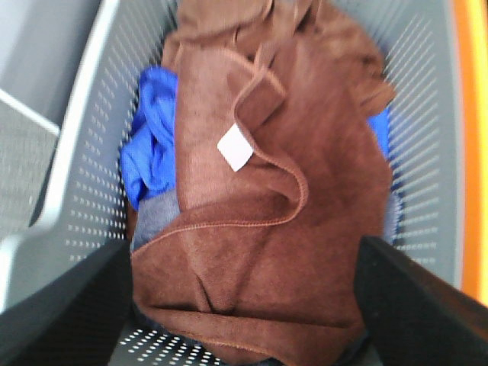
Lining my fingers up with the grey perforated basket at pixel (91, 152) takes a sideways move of 11.2 centimeters left.
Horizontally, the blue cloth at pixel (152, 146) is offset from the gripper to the left.
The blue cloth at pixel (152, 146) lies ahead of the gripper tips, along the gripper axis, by 23.9 centimeters.
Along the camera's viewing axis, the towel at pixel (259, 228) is 28.6 centimeters out.
